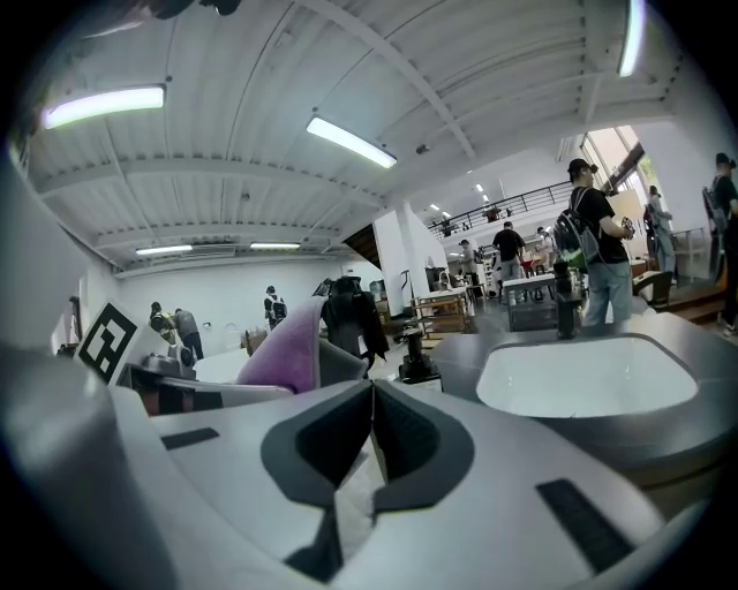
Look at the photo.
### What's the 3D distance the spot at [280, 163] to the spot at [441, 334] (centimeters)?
340.3 centimeters

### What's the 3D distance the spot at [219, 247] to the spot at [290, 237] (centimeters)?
170.3 centimeters

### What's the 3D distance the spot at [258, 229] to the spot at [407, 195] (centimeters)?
308.4 centimeters

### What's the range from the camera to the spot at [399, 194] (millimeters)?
3015 millimeters

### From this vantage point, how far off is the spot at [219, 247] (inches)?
124.7 inches

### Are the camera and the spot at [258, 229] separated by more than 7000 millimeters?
no

